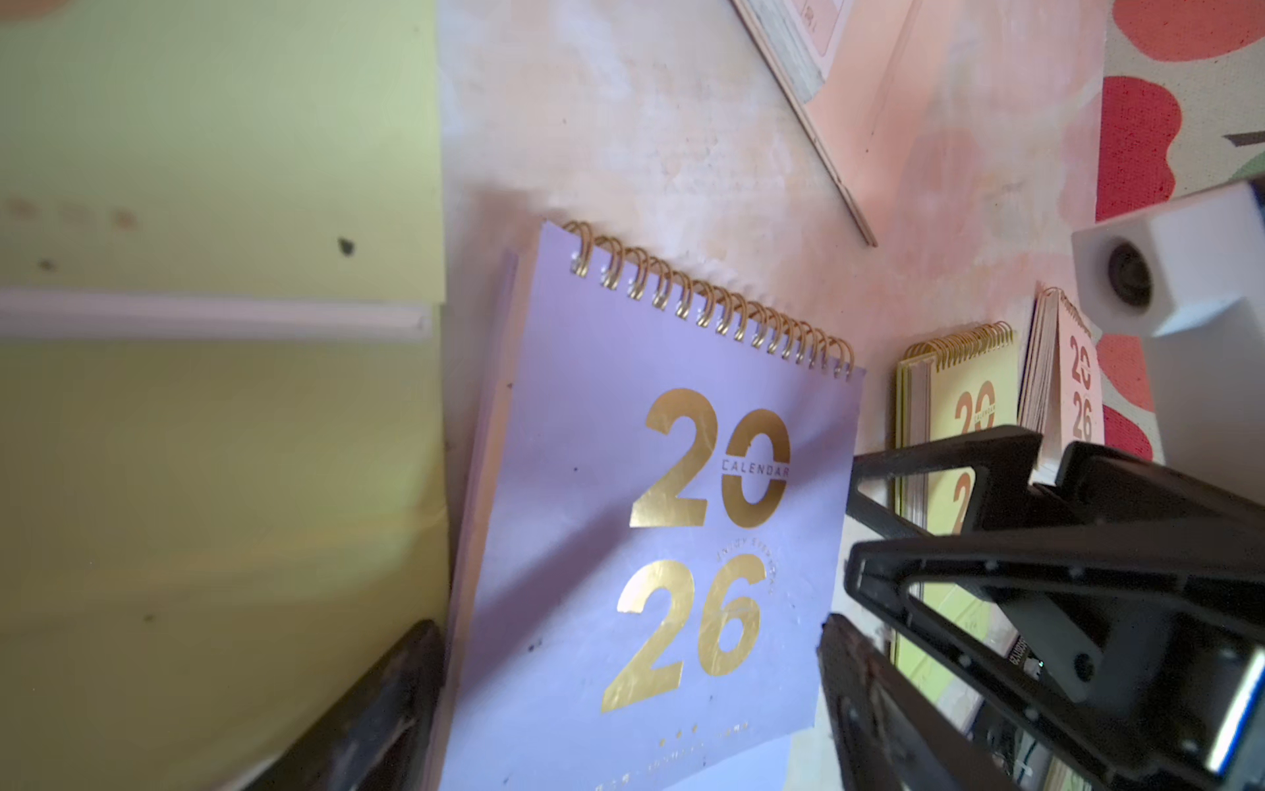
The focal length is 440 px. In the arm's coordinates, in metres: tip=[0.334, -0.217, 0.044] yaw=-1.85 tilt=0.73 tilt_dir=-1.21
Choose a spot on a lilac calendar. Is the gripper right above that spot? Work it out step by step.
Lilac calendar: at (651, 514)
Going straight down, the gripper lands at: (588, 605)
Error right in the picture ≈ 0.018 m
Error up in the picture ≈ 0.018 m
Picture right, in the arm's axes = (cos(yaw), sin(yaw)) = (cos(-1.85), sin(-1.85)) = (-0.276, -0.961)
Picture up, in the arm's axes = (-sin(yaw), cos(yaw)) = (0.961, -0.276)
Move = error right × picture right + error up × picture up = 0.018 × (-0.276, -0.961) + 0.018 × (0.961, -0.276) = (0.012, -0.022) m
Goal = tip + move = (0.334, -0.217) + (0.012, -0.022) = (0.346, -0.239) m
Distance to move = √(0.012² + (-0.022)²) = 0.025 m
Lined up (within 0.02 m)? 0.025 ≥ 0.02, so no
